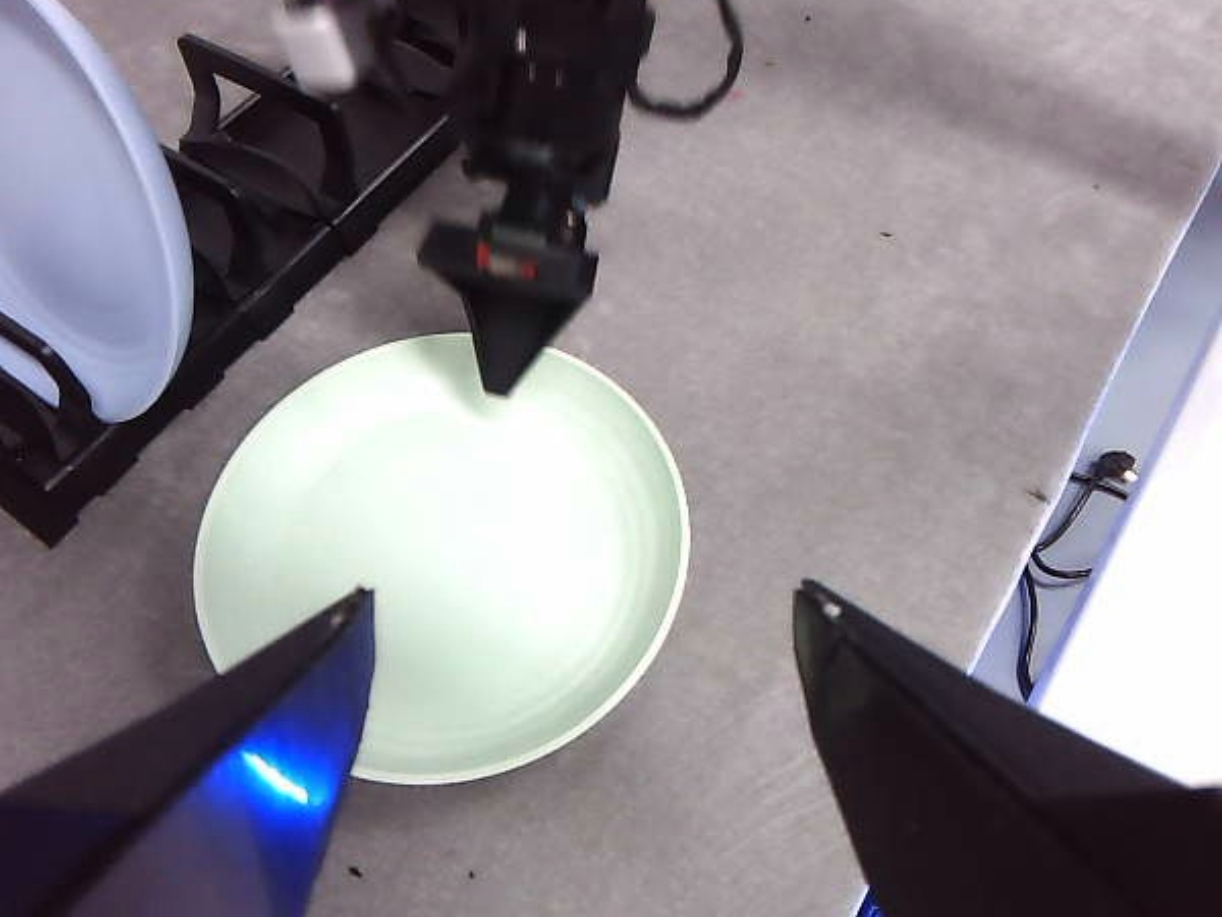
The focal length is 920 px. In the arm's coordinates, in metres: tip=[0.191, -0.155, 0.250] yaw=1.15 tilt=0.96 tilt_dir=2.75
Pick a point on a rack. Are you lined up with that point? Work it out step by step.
Rack: at (292, 178)
Spot straight below the gripper: (623, 889)
Error right in the image ≈ -0.164 m
Error up in the image ≈ 0.334 m
Image right, in the arm's axes = (cos(yaw), sin(yaw)) = (cos(1.15), sin(1.15)) = (0.408, 0.913)
Image up, in the arm's axes = (-sin(yaw), cos(yaw)) = (-0.913, 0.408)
Move = error right * image right + error up * image up = -0.164 * (0.408, 0.913) + 0.334 * (-0.913, 0.408) = (-0.372, -0.013) m
Goal = tip + move = (0.191, -0.155) + (-0.372, -0.013) = (-0.181, -0.168) m
Length of the move = sqrt((-0.372)^2 + (-0.013)^2) = 0.372 m
Lined up (within 0.02 m)? 0.372 >= 0.02, so no
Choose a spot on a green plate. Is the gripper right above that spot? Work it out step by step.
Green plate: at (514, 528)
Spot straight below the gripper: (623, 889)
Error right in the image ≈ -0.044 m
Error up in the image ≈ 0.139 m
Image right, in the arm's axes = (cos(yaw), sin(yaw)) = (cos(1.15), sin(1.15)) = (0.408, 0.913)
Image up, in the arm's axes = (-sin(yaw), cos(yaw)) = (-0.913, 0.408)
Move = error right * image right + error up * image up = -0.044 * (0.408, 0.913) + 0.139 * (-0.913, 0.408) = (-0.145, 0.017) m
Goal = tip + move = (0.191, -0.155) + (-0.145, 0.017) = (0.046, -0.138) m
Length of the move = sqrt((-0.145)^2 + 0.017^2) = 0.146 m
Lined up (within 0.02 m)? 0.146 >= 0.02, so no
